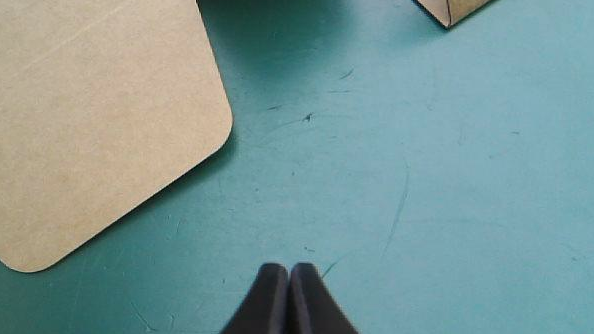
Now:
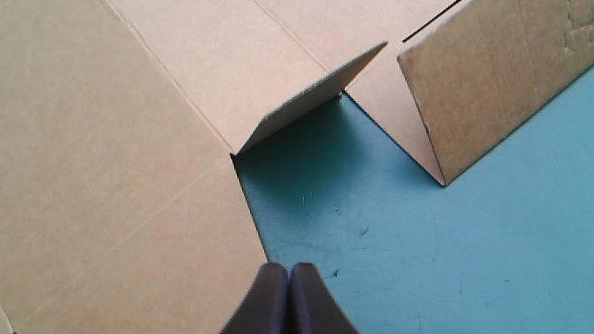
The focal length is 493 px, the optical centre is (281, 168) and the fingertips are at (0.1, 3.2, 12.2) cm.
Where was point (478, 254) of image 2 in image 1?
[484, 103]
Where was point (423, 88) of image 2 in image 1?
out of view
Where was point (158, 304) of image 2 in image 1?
[79, 134]
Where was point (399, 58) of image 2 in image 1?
out of view
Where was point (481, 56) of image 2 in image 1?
out of view
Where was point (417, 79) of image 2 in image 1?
out of view
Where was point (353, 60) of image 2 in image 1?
out of view
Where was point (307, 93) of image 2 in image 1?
out of view
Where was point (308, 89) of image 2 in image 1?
out of view
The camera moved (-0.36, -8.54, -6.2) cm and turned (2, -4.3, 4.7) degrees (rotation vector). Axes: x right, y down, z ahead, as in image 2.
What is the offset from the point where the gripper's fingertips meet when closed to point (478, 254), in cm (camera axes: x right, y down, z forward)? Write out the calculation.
Same point in image 1: (484, 103)
Lens distortion: small
With the camera's turn undone = (484, 103) rotated by (-2, 4.3, -4.7) degrees = (522, 100)
Shift in y = 100 − 254 = -154 px
Pixels from centre = 100 − 168 = -68 px
Depth = (focal length × move down − pixels from centre × move ahead) / shift = (493 × (-8.54) − (-68) × (-6.2)) / (-154) = (-4210.22 − 421.6) / (-154) = -4631.82 / (-154) = 30.1 cm
Right of the camera = (x − centre x) × depth / focal length = (478 − 281) × 30.1 / 493 = 12.0 cm
Down from the camera = (y − centre y) × depth / focal length = (254 − 168) × 30.1 / 493 = 5.3 cm
From the fingertips = (right, down, depth) − fingertips = (12.0, 5.3, 30.1) − (0.1, 3.2, 12.2) = (11.9, 2.1, 17.9) cm
Between the fingers? no
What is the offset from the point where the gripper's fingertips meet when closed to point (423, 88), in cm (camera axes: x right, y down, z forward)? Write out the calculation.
Same point in image 1: out of view, so can't triangulate
Depth ≈ 29.3 cm
Right of the camera = (x − centre x) × depth / focal length = (423 − 281) × 29.3 / 493 = 8.4 cm
Down from the camera = (y − centre y) × depth / focal length = (88 − 168) × 29.3 / 493 = -4.8 cm
From the fingertips = (right, down, depth) − fingertips = (8.4, -4.8, 29.3) − (0.1, 3.2, 12.2) = (8.3, -8.0, 17.1) cm
Between the fingers? no
